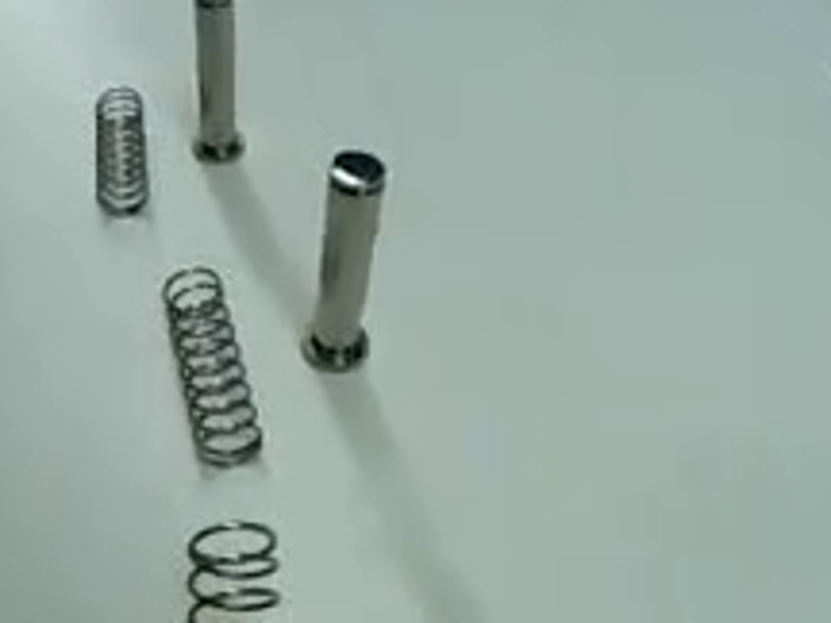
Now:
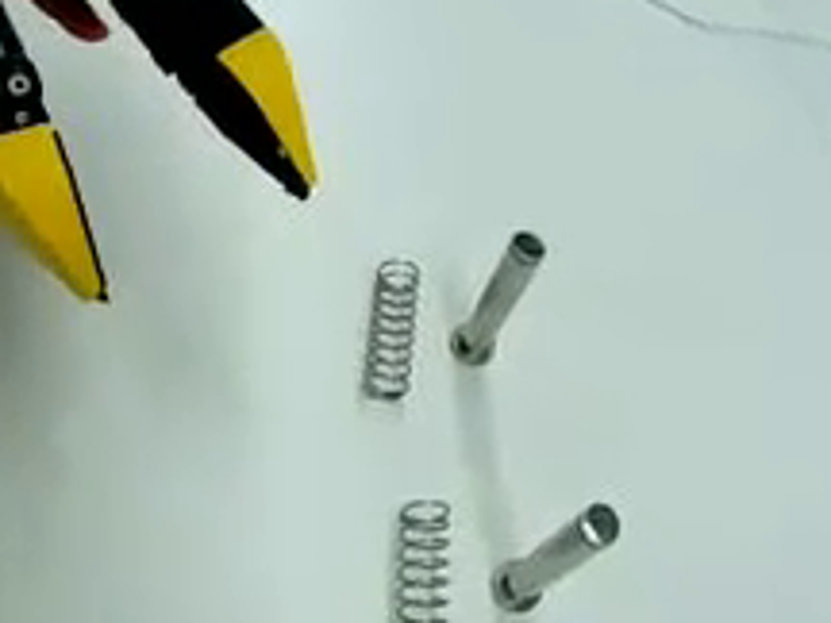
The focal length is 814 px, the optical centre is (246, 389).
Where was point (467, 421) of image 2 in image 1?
[232, 215]
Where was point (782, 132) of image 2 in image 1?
out of view
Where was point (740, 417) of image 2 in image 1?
[549, 141]
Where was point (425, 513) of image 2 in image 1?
[194, 299]
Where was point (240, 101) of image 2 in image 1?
out of view
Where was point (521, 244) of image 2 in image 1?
out of view
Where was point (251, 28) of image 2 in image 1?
out of view
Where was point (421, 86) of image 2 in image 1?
out of view
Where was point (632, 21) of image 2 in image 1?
out of view
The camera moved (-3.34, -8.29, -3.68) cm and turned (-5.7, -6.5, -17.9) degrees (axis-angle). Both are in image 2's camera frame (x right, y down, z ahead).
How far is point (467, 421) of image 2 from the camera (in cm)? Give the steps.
In image 1: (232, 215)
Lens distortion: small
Corrected for the turn = (232, 215) rotated by (5.7, 6.5, 17.9) degrees = (393, 147)
Shift in y = 147 - 421 = -274 px
Pixels from centre = 147 - 389 = -242 px
Depth = (focal length × move down - pixels from centre × move ahead) / shift = (814 × (-8.29) - (-242) × (-3.68)) / (-274) = (-6748.06 - 890.56) / (-274) = -7638.62 / (-274) = 27.9 cm
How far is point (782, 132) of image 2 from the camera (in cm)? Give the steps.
In image 1: out of view, so can't triangulate
Depth by eye ≈ 39.0 cm
